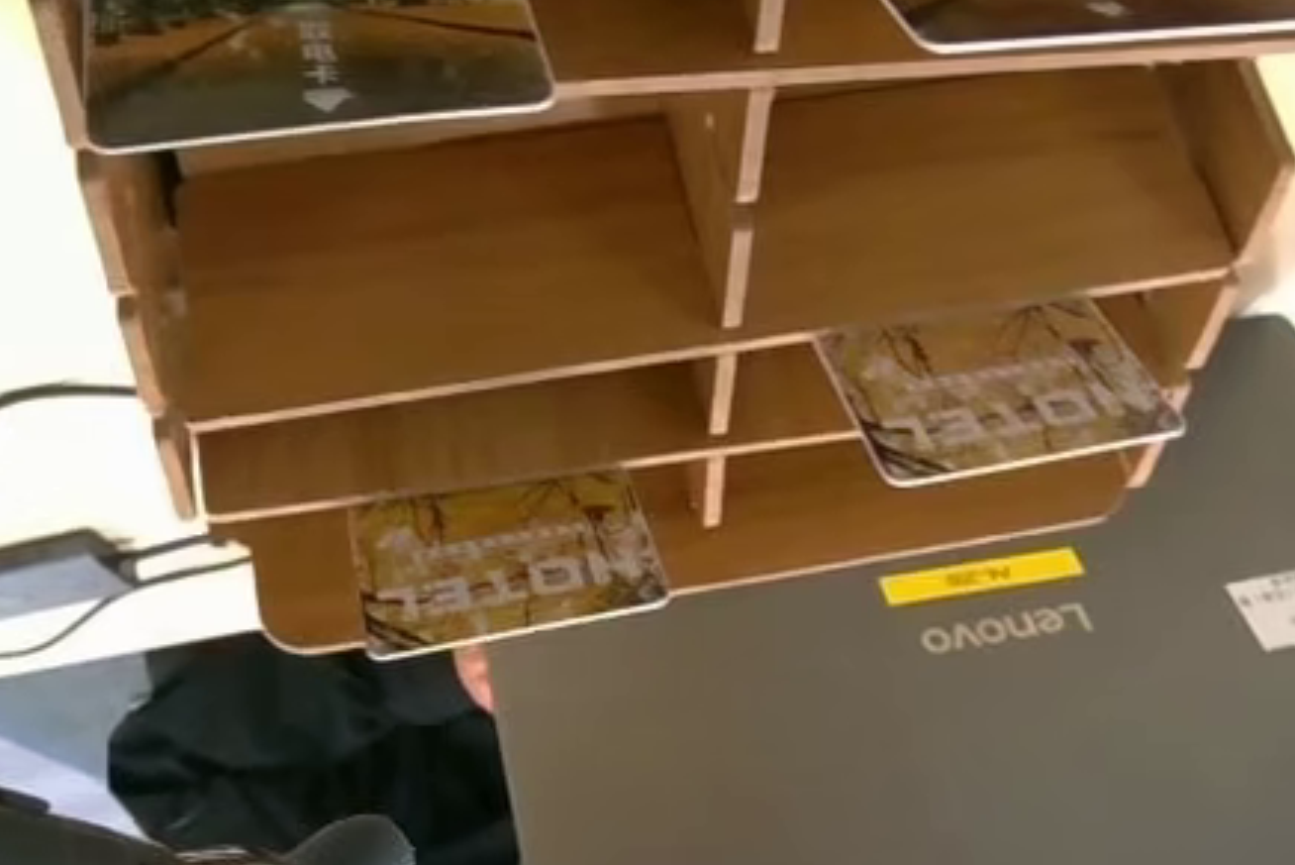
the card near 500,560 actual length (centimeters): 5.2
the card near 500,560 distance to camera (centimeters): 22.8
